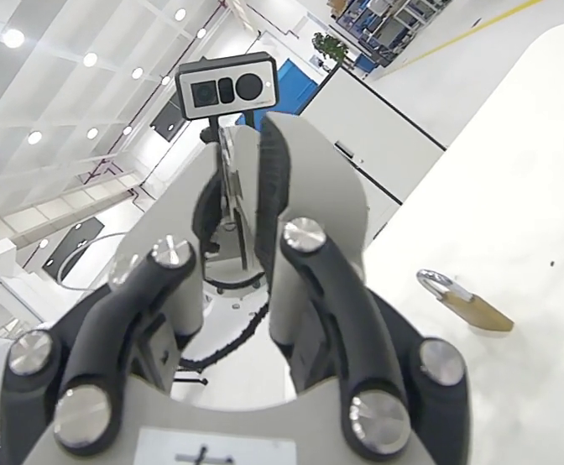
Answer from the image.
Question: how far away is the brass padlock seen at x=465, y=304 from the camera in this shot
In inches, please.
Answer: around 12.6 inches

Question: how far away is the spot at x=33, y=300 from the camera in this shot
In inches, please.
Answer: around 206.6 inches

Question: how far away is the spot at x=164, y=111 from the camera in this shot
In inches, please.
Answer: around 232.8 inches

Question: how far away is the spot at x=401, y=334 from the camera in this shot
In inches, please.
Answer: around 3.3 inches

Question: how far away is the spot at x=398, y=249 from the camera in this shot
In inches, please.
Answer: around 21.6 inches

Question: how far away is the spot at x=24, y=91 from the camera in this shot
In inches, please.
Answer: around 161.1 inches

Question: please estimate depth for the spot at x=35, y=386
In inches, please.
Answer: around 2.7 inches

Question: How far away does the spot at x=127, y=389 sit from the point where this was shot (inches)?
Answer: around 2.6 inches

